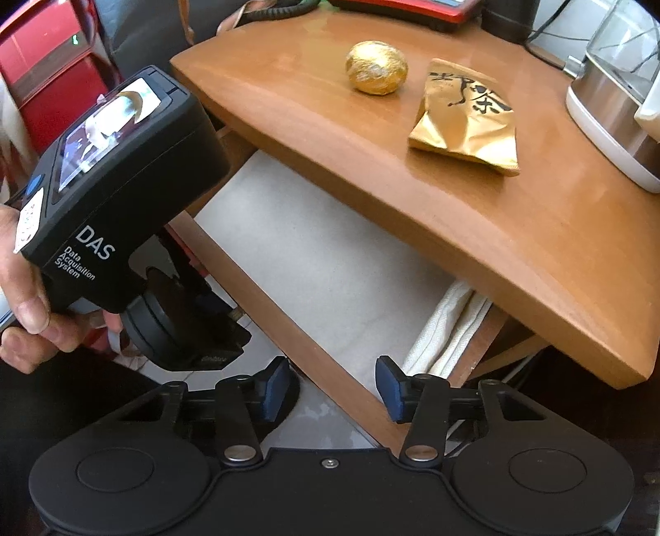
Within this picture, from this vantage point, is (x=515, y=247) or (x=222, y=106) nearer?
(x=515, y=247)

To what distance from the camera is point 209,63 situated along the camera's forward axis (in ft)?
0.68

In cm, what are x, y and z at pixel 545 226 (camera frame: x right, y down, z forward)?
(10.8, -3.2, 12.9)

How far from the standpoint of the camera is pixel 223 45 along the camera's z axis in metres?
0.23

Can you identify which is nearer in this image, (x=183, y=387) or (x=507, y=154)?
(x=183, y=387)

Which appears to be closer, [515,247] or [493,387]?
[493,387]

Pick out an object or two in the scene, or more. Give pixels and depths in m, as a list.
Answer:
- tabletop (413,186): 0.141 m

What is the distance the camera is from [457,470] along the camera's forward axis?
0.05 m

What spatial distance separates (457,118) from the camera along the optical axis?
13.1cm

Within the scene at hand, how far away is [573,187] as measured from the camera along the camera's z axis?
14.1cm

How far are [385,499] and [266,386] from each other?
6.4 cm

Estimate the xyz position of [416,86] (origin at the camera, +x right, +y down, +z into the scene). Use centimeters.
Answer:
(5.8, -14.2, 17.7)

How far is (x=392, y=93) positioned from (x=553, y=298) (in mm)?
157

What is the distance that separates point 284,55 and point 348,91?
91 mm

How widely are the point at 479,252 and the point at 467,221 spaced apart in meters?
0.02

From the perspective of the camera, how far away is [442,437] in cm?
6.1

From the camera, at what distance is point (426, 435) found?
6.2cm

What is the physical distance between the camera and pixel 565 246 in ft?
0.41
